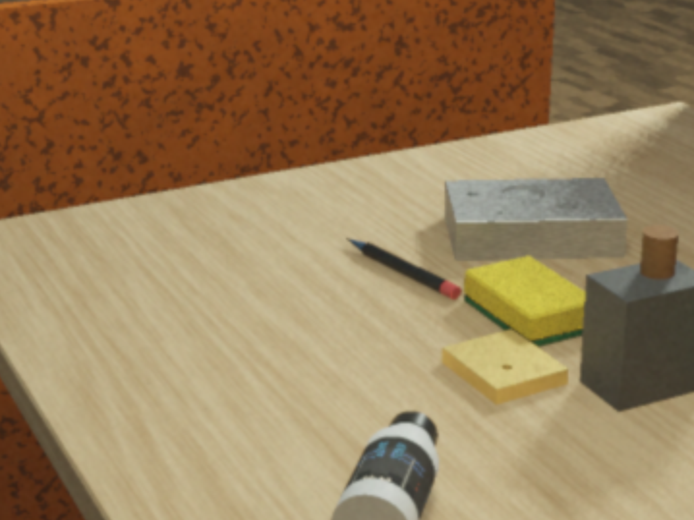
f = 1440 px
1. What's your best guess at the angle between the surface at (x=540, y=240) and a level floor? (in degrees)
90°.
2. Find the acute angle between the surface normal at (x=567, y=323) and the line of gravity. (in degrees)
89°.
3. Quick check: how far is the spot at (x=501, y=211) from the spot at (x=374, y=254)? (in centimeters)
10.7 cm.
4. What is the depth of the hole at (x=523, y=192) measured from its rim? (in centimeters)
0.3 cm.
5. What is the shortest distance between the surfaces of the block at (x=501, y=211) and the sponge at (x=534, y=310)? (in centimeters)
5.0 cm.
